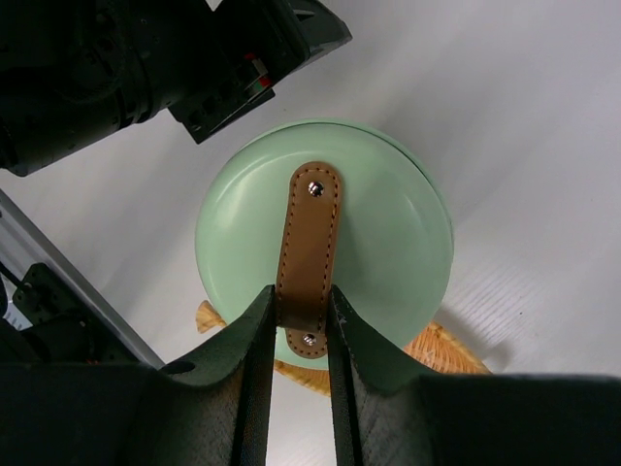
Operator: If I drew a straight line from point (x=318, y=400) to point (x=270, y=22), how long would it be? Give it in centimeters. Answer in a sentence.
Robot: As the crow flies, point (x=318, y=400) to point (x=270, y=22) is 33.8 cm.
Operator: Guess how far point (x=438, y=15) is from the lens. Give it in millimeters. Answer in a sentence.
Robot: Point (x=438, y=15) lies at roughly 309 mm from the camera.
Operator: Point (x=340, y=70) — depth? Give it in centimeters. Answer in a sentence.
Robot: The distance from the camera to point (x=340, y=70) is 33.5 cm.
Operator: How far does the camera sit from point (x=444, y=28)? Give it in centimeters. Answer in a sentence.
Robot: In camera coordinates, point (x=444, y=28) has a depth of 30.9 cm.
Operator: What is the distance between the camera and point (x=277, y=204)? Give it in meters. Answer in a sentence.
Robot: The distance from the camera to point (x=277, y=204) is 0.148 m.
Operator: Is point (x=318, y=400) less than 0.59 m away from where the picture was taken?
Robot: yes
